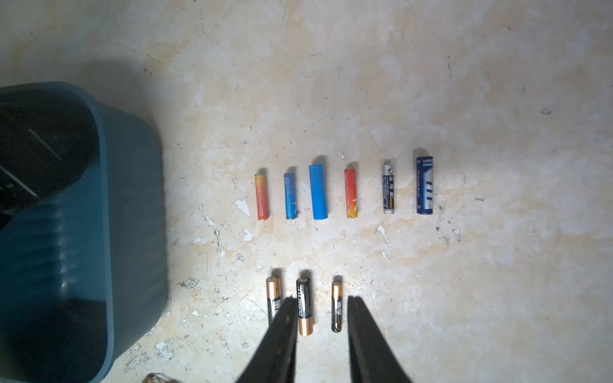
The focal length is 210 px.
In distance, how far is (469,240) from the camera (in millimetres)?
194

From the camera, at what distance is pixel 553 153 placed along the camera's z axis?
0.18 meters

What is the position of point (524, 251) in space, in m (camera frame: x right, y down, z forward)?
(0.185, 0.052, 0.187)

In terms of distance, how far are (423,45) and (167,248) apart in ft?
1.06

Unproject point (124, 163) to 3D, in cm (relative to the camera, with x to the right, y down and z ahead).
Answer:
(-16.4, -2.0, 18.8)

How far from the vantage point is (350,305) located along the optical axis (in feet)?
0.29

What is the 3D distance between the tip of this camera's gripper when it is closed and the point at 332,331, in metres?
0.15

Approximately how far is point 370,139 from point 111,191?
22.5cm

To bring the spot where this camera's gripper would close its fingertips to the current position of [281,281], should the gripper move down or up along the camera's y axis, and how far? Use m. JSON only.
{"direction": "down", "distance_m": 0.039}

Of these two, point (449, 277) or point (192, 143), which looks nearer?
point (449, 277)

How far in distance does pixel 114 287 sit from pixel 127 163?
9.7 centimetres

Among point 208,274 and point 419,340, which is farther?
point 208,274

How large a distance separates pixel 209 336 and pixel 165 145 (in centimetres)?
20.3

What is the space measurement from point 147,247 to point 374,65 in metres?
0.28

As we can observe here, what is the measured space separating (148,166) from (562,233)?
15.15 inches

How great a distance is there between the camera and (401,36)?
19.8 centimetres

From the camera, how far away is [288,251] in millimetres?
219

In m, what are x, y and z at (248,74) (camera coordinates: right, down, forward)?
(-0.066, -0.109, 0.221)

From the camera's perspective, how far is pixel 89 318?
0.25m

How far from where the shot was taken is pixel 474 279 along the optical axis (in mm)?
194

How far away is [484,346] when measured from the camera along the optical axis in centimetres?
19.4

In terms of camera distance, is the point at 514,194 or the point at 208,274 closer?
the point at 514,194

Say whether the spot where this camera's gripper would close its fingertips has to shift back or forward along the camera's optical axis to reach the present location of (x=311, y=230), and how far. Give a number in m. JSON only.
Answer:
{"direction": "forward", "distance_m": 0.120}

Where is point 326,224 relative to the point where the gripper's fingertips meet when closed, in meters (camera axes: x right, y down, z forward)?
(0.013, -0.017, 0.118)

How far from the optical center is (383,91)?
0.20 metres
